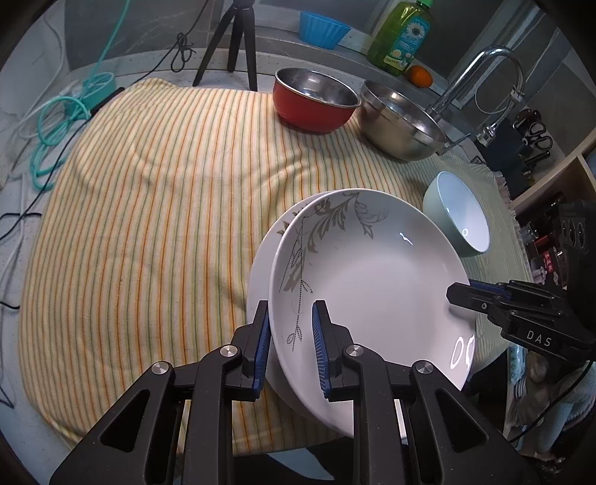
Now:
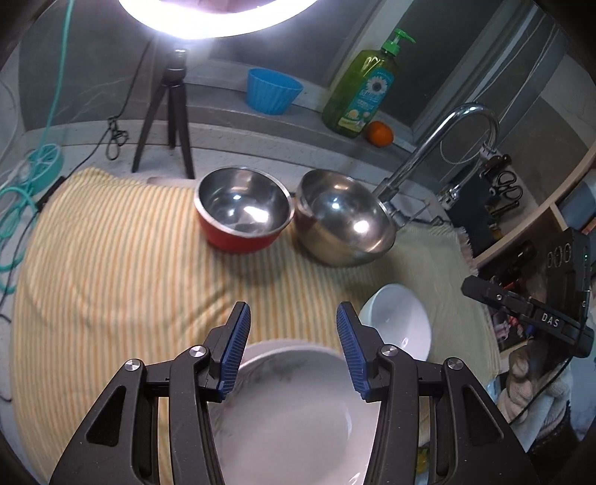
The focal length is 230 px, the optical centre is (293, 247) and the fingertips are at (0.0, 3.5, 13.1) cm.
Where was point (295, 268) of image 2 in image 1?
[362, 154]
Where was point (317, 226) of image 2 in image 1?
[385, 112]
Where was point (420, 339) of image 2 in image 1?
[480, 234]
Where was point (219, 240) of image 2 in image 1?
[298, 110]
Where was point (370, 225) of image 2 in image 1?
[424, 127]
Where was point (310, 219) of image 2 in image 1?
[378, 108]
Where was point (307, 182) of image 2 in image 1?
[369, 85]
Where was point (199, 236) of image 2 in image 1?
[273, 118]
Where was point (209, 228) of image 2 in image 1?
[289, 98]
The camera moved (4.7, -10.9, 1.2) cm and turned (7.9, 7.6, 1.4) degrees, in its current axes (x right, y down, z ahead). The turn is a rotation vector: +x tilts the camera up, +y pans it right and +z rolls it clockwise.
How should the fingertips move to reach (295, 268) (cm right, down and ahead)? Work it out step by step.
Match in image 1: (362, 154)
Lens distortion: too large to triangulate
Depth by eye ≈ 28.1 cm
Right of the camera = (x − centre x) × depth / focal length = (295 − 293) × 28.1 / 230 = 0.2 cm
Down from the camera = (y − centre y) × depth / focal length = (268 − 247) × 28.1 / 230 = 2.6 cm
Offset = (right, down, depth) − fingertips = (0.2, 2.6, 28.1) − (0.0, 3.5, 13.1) = (0.2, -0.9, 15.0) cm
Between the fingers? no
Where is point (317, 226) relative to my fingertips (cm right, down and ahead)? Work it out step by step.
Match in image 1: (385, 112)
Lens distortion: too large to triangulate
Depth by eye ≈ 24.2 cm
Right of the camera = (x − centre x) × depth / focal length = (317 − 293) × 24.2 / 230 = 2.5 cm
Down from the camera = (y − centre y) × depth / focal length = (226 − 247) × 24.2 / 230 = -2.2 cm
Offset = (right, down, depth) − fingertips = (2.5, -2.2, 24.2) − (0.0, 3.5, 13.1) = (2.5, -5.7, 11.1) cm
Between the fingers? no
